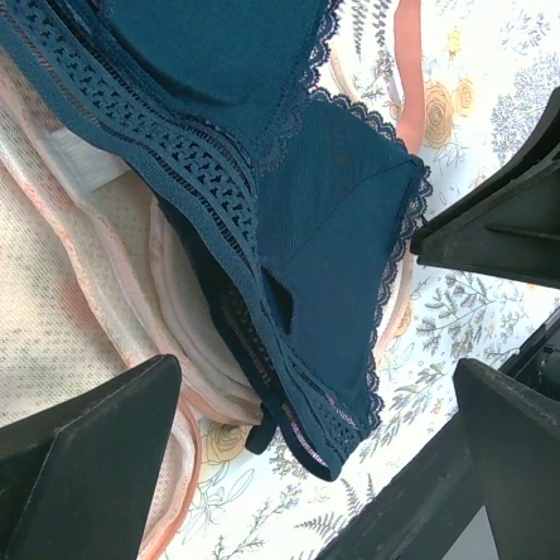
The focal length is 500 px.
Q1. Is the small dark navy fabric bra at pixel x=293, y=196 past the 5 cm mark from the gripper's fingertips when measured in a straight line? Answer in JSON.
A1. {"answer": true}

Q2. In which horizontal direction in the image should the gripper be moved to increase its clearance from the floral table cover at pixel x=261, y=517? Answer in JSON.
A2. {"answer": "right"}

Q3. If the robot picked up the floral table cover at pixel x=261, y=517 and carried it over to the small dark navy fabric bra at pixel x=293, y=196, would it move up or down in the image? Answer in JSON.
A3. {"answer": "up"}

